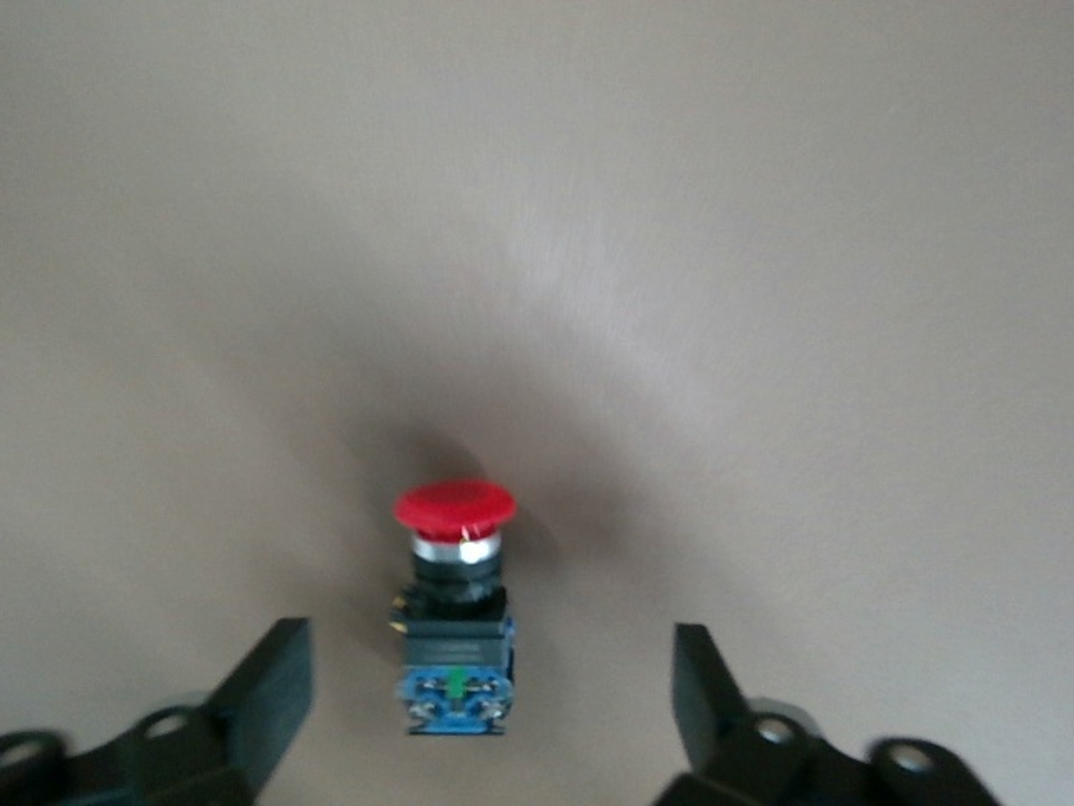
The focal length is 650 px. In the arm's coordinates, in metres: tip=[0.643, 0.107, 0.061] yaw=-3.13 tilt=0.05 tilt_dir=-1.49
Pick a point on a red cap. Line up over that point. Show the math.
Red cap: at (467, 507)
Where the gripper would land: (509, 561)
Error right in the image ≈ -0.012 m
Error up in the image ≈ 0.025 m
Image right, in the arm's axes = (cos(yaw), sin(yaw)) = (cos(-3.13), sin(-3.13)) = (-1.000, -0.012)
Image up, in the arm's axes = (-sin(yaw), cos(yaw)) = (0.012, -1.000)
Move = error right * image right + error up * image up = -0.012 * (-1.000, -0.012) + 0.025 * (0.012, -1.000) = (0.012, -0.025) m
Goal = tip + move = (0.643, 0.107) + (0.012, -0.025) = (0.655, 0.082) m
Distance to move = sqrt(0.012^2 + (-0.025)^2) = 0.028 m
Lined up to begin with (within 0.02 m)? 0.028 >= 0.02, so no
